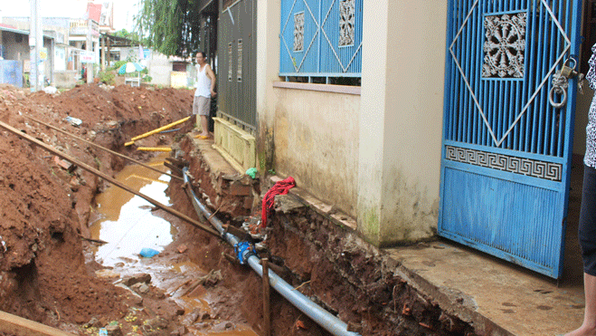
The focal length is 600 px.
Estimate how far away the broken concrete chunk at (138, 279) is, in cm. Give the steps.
Opposite edges: (122, 281), (151, 277)
Physical size ≈ 35.0 cm
Size in pixels = √((151 − 122)² + (281 − 277)²) = 29 px
Distance = focal length × physical size / size in pixels = 600 × 35.0 / 29 = 724.1 cm
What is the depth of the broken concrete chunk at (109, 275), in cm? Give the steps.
Opposite edges: (95, 272), (120, 275)
Physical size ≈ 33.3 cm
Size in pixels = √((120 − 95)² + (275 − 272)²) = 25 px
Distance = focal length × physical size / size in pixels = 600 × 33.3 / 25 = 799.2 cm
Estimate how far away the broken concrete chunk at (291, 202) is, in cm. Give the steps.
Opposite edges: (274, 208), (305, 205)
Physical size ≈ 31.7 cm
Size in pixels = √((305 − 274)² + (208 − 205)²) = 31 px
Distance = focal length × physical size / size in pixels = 600 × 31.7 / 31 = 613.5 cm
